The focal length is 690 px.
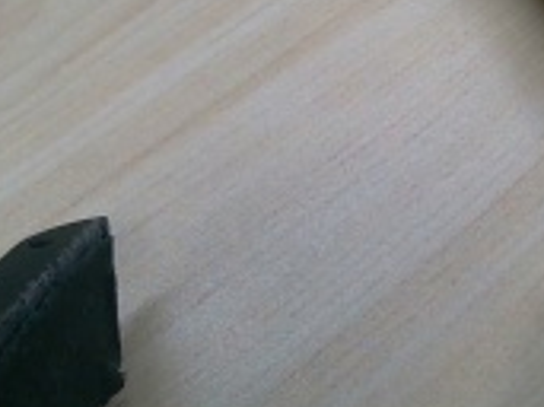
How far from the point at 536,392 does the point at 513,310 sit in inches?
0.51

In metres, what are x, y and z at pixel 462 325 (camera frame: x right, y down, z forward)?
(0.029, 0.019, 0.104)

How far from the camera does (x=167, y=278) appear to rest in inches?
4.37

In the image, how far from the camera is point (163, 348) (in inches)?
4.15

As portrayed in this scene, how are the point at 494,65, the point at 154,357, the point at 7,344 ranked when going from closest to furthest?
the point at 7,344, the point at 154,357, the point at 494,65

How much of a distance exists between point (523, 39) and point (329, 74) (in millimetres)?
39

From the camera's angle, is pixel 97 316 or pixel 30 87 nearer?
pixel 97 316

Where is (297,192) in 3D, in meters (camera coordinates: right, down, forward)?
(0.005, -0.002, 0.117)

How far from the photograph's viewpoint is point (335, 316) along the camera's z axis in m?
0.106

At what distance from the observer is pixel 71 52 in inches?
5.30

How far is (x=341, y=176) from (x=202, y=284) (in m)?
0.030

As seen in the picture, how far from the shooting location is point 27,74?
133 millimetres

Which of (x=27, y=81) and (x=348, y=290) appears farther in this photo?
(x=27, y=81)

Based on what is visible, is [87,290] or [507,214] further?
[507,214]

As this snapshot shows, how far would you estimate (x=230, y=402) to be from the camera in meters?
0.101

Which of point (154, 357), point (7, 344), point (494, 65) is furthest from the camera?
point (494, 65)

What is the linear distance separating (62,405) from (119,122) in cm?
6.2

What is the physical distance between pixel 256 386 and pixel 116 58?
0.225 ft

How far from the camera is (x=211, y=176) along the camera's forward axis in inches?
4.71

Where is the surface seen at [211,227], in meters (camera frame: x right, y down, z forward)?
(-0.010, 0.004, 0.115)

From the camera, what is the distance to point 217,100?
5.01 inches

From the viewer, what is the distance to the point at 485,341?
103mm
